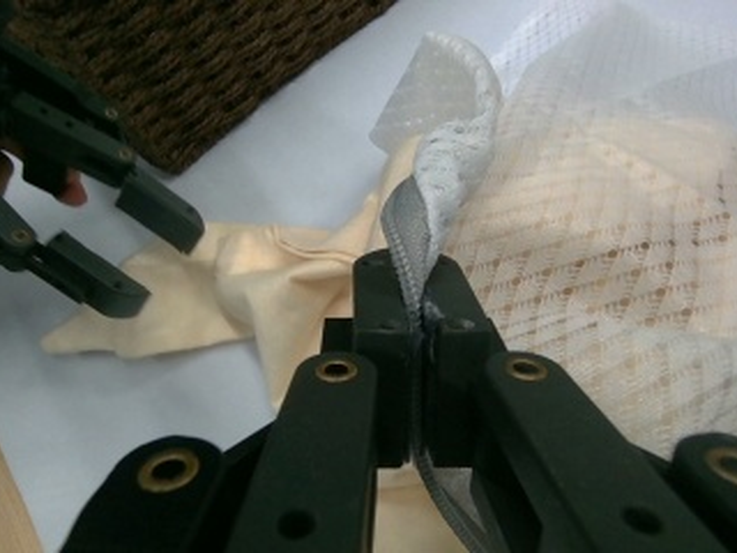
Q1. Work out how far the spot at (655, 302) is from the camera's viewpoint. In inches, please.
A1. Estimated at 7.6 in.

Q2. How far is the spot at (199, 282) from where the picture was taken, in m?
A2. I'd say 0.268 m.

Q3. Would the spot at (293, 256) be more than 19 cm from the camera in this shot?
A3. Yes.

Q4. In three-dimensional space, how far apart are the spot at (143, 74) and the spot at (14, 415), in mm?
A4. Approximately 194 mm.

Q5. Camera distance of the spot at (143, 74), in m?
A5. 0.271 m from the camera.

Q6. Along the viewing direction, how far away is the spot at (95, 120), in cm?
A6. It's 22.4 cm away.

